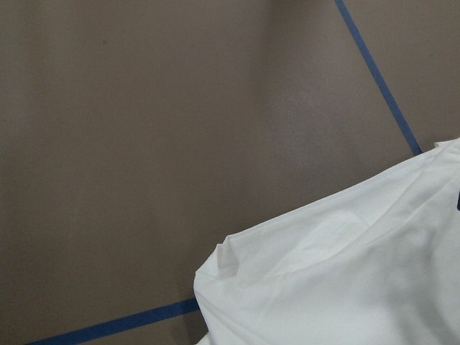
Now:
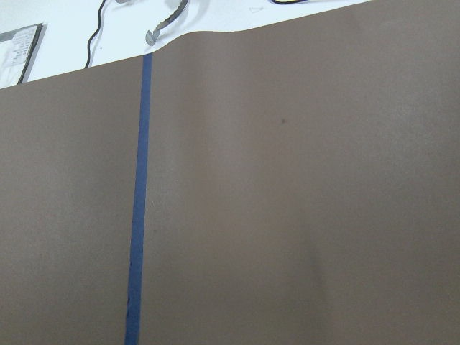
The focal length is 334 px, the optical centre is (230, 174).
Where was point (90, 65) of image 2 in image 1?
out of view
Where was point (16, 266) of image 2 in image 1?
out of view
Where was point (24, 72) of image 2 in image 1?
out of view
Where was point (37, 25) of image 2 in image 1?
out of view
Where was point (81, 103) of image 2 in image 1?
out of view
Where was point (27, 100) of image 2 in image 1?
out of view
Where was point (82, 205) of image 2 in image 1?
out of view
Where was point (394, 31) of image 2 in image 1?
out of view
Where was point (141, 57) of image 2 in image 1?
out of view
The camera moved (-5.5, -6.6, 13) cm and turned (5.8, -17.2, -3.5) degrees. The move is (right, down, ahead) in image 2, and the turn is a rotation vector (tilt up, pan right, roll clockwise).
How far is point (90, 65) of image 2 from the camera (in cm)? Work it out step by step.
Match in image 1: out of view, so can't triangulate
Depth ≈ 52.3 cm
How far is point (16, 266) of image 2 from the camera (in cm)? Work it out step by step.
Match in image 1: out of view, so can't triangulate
Depth ≈ 26.1 cm
